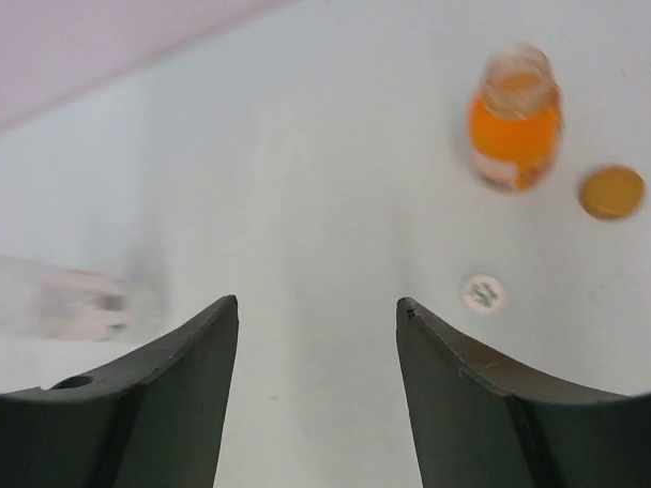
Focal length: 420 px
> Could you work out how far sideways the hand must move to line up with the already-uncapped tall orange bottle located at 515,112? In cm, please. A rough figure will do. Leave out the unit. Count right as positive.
12
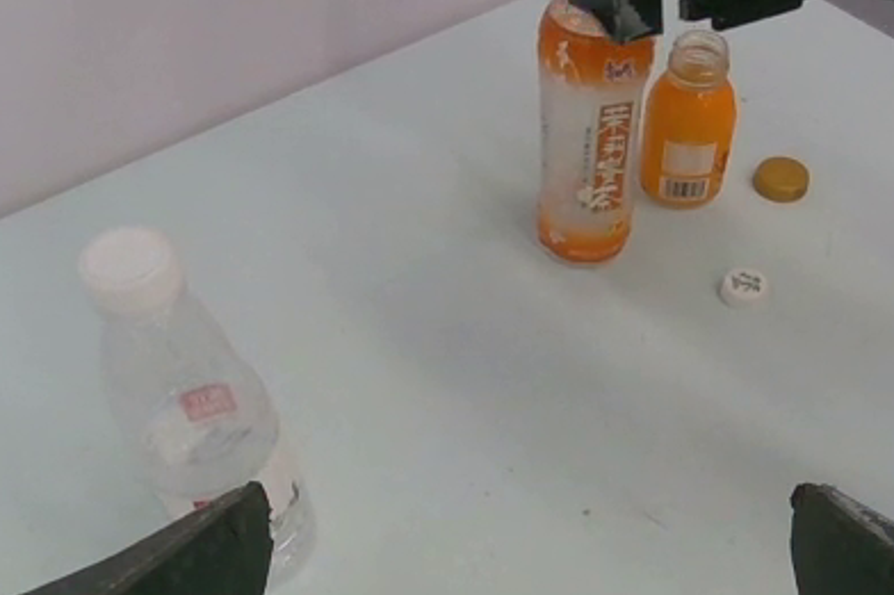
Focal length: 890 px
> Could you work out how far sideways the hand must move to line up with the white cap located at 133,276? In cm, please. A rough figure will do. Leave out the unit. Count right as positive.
-14
